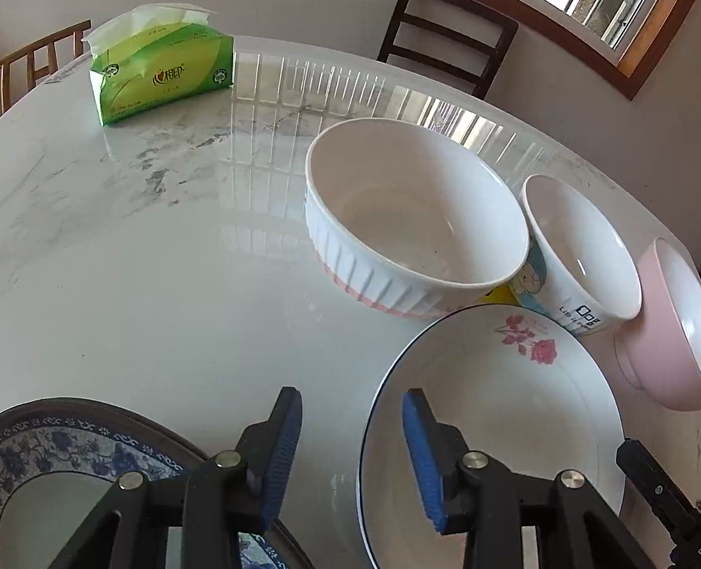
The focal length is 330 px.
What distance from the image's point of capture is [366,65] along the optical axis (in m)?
0.376

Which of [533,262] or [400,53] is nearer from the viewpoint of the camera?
[533,262]

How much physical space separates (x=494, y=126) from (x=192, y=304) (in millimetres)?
402

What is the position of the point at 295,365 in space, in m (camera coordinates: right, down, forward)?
(-0.025, 0.037, 0.151)

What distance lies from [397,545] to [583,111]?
1.255 meters

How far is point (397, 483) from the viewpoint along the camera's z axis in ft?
0.409

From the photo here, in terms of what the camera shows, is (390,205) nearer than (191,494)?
No

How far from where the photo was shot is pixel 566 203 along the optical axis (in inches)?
8.11

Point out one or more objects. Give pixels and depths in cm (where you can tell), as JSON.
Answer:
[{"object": "ribbed white bowl", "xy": [412, 225], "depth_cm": 20.3}, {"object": "small white bowl", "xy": [581, 252], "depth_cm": 21.5}, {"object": "blue-patterned plate", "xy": [58, 479]}, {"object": "green tissue pack", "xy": [162, 70], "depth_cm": 20.6}, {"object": "white marble table", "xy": [112, 258], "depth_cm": 15.5}, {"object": "pink bowl", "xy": [683, 324]}]

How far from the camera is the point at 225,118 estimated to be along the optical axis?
243 mm

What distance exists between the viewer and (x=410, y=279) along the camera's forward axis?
119 mm

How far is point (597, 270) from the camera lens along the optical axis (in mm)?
204

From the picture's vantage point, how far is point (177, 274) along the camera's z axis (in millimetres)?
160

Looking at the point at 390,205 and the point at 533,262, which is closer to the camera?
the point at 533,262

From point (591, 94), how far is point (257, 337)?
1221 mm

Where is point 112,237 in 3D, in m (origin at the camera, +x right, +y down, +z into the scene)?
(-0.142, -0.030, 0.161)

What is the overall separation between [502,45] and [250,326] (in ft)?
3.332

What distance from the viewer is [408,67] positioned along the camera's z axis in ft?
2.727
